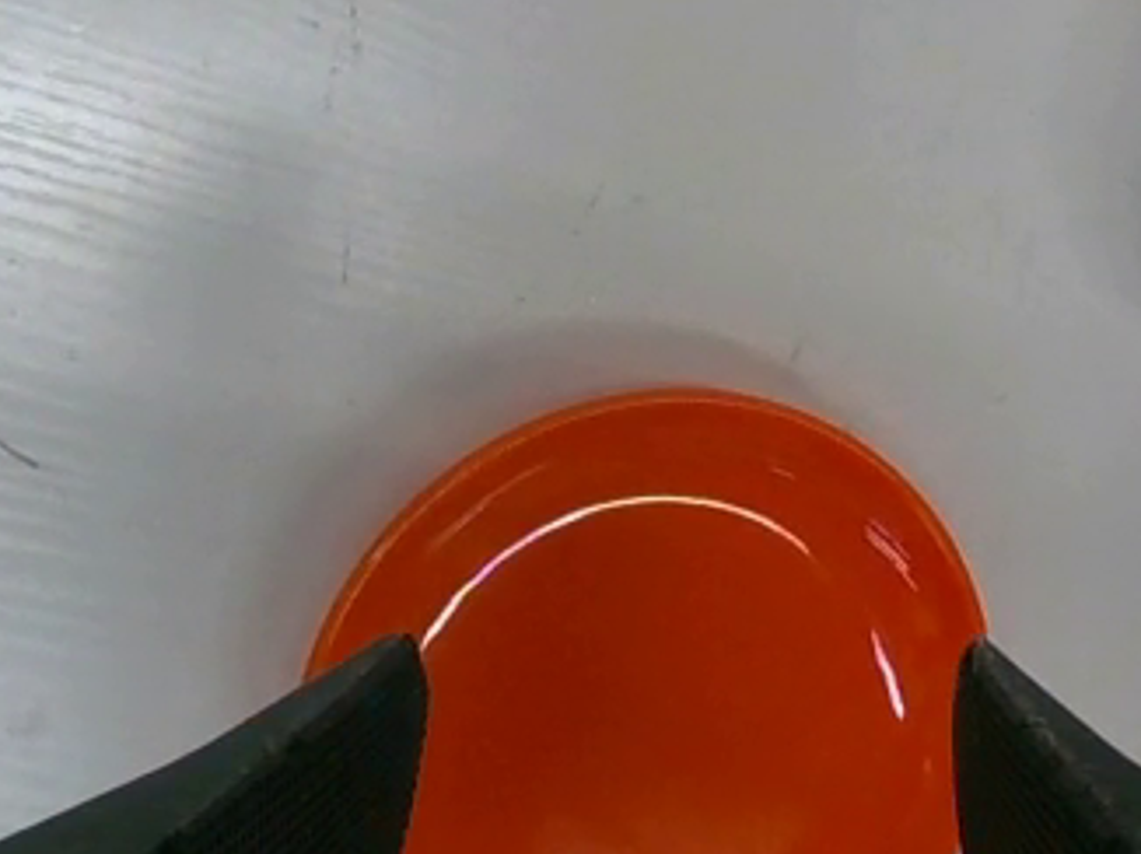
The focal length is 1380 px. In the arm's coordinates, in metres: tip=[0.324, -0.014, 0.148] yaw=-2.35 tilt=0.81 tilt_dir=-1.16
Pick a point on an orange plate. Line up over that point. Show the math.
Orange plate: pixel (691, 614)
Going straight down, the gripper lands at: (473, 504)
Offset right in the picture ≈ 0.047 m
Offset up in the picture ≈ -0.027 m
Picture right, in the arm's axes = (cos(yaw), sin(yaw)) = (cos(-2.35), sin(-2.35)) = (-0.703, -0.711)
Picture up, in the arm's axes = (-sin(yaw), cos(yaw)) = (0.711, -0.703)
Move = offset right · picture right + offset up · picture up = 0.047 · (-0.703, -0.711) + (-0.027) · (0.711, -0.703) = (-0.052, -0.014) m
Target = tip + move = (0.324, -0.014) + (-0.052, -0.014) = (0.272, -0.028) m
Length of the move = √((-0.052)² + (-0.014)²) = 0.054 m
Lined up to begin with (within 0.02 m)? 0.054 ≥ 0.02, so no
